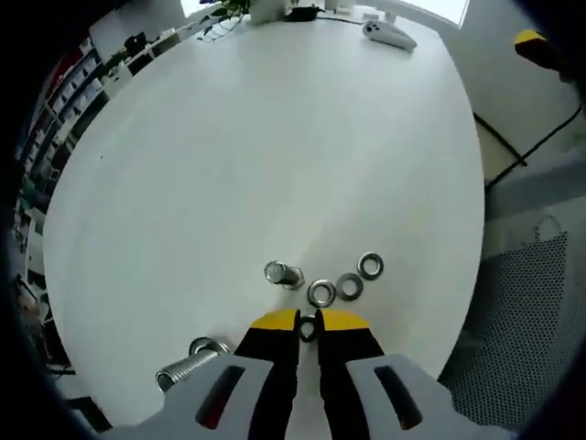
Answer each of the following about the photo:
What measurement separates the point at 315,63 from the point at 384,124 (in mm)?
172

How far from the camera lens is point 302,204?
5.94 inches

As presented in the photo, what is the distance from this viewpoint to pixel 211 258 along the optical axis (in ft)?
0.46

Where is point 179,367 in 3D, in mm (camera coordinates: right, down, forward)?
(-66, 75, 66)

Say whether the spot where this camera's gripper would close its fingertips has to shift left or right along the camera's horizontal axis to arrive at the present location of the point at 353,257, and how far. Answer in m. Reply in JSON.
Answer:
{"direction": "right", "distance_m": 0.038}

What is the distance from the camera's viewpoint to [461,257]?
0.426 ft

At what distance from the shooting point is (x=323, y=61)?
23.5 cm

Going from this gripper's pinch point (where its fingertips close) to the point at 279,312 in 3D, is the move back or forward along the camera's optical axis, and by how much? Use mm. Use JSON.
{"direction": "back", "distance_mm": 26}

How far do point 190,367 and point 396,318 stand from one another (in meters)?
0.14

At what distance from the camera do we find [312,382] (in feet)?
0.35

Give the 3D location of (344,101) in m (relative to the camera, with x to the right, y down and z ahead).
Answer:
(0.047, -0.145, 0.193)

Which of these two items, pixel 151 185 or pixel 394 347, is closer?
pixel 394 347

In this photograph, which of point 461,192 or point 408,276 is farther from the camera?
point 461,192

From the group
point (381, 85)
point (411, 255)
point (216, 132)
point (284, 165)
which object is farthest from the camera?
point (381, 85)

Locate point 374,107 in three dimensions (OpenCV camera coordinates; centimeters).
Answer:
(8.3, -13.8, 18.9)

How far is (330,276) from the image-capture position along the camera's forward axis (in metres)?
0.13

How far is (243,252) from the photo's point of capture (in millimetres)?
141

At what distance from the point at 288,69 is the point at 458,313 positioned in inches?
14.45

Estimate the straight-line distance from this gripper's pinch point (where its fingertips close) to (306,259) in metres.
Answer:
0.03

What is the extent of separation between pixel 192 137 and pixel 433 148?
0.28 meters

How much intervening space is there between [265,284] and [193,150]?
0.16 m

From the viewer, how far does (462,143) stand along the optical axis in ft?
0.57

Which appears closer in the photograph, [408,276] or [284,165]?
[408,276]

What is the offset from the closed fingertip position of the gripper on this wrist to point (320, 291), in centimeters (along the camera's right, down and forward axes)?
(1.3, -0.4, 0.6)

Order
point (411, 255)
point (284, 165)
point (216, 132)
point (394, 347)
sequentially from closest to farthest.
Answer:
1. point (394, 347)
2. point (411, 255)
3. point (284, 165)
4. point (216, 132)

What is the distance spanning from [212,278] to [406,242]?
15.3cm

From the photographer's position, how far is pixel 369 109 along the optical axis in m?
0.19
